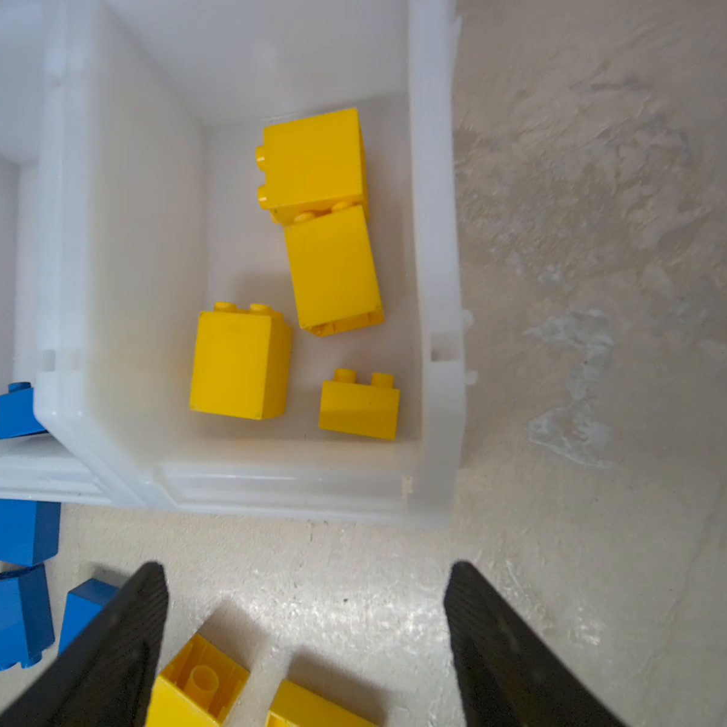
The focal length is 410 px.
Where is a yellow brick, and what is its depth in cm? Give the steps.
Pixel: (311, 157)
Edges: (265, 172), (365, 162)
Span in pixels = sqrt((365 - 265)^2 + (172 - 162)^2) = 100 px
Physical span ≈ 4.0 cm
Depth = focal length * physical span / span in pixels = 410 * 4.0 / 100 = 16.4 cm
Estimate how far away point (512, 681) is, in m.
0.066
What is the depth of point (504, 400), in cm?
16.9
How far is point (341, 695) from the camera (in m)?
0.180
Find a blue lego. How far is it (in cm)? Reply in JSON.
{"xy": [12, 601], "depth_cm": 21.3}
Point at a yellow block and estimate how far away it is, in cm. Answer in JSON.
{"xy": [242, 339], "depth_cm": 16.2}
